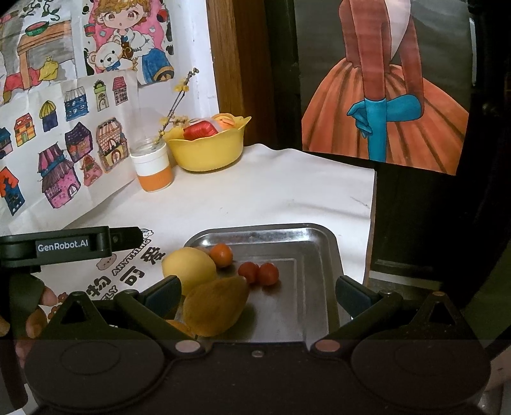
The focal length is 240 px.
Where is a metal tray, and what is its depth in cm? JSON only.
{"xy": [299, 309], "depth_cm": 23.6}
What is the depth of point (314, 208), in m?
0.389
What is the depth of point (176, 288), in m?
0.122
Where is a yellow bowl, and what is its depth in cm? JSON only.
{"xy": [215, 152], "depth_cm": 49.4}
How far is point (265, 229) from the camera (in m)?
0.330
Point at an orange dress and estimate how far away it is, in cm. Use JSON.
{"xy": [430, 141], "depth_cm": 62.0}
